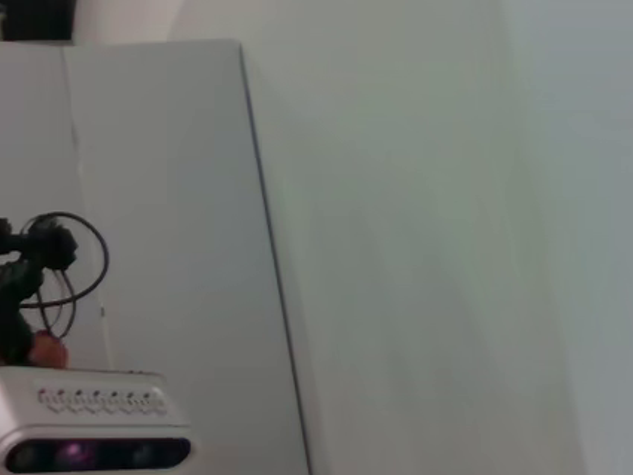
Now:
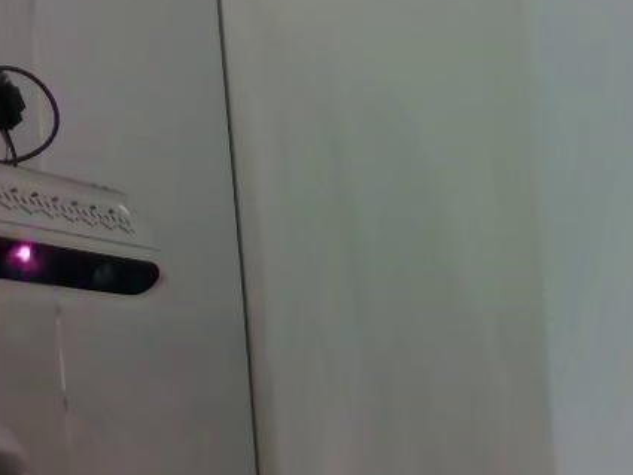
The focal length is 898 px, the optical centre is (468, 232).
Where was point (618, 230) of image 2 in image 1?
[632, 326]
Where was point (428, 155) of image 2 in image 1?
[454, 257]
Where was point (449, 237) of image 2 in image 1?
[482, 334]
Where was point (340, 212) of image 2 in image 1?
[380, 315]
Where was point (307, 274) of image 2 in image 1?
[356, 377]
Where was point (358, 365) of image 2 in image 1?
[412, 464]
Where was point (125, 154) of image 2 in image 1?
[176, 277]
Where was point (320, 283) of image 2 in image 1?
[369, 385]
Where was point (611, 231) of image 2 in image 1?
[625, 327]
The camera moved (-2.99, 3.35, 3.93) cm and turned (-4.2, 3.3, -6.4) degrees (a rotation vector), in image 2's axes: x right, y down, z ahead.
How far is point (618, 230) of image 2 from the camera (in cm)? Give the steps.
In image 1: (632, 326)
Lens distortion: small
Without the rotation = (632, 326) rotated by (4.2, -3.3, 6.4) degrees = (571, 274)
Disparity in x = 571 - 618 = -47 px
Pixels from centre = 571 - 468 = 103 px
Depth = (focal length · move right - pixels from centre · move ahead) / disparity = (898 · (-2.99) - 103 · 3.93) / (-47) = (-2685.02 - 404.79) / (-47) = -3089.81 / (-47) = 65.7 cm
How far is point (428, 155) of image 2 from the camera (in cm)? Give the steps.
In image 1: (454, 257)
Lens distortion: small
Without the rotation = (454, 257) rotated by (4.2, -3.3, 6.4) degrees = (403, 187)
Disparity in y = 187 - 155 = 32 px
Pixels from centre = 187 - 232 = -45 px
Depth = (focal length · move down - pixels from centre · move ahead) / disparity = (898 · 3.35 - (-45) · 3.93) / 32 = (3008.3 - (-176.85)) / 32 = 3185.15 / 32 = 99.5 cm
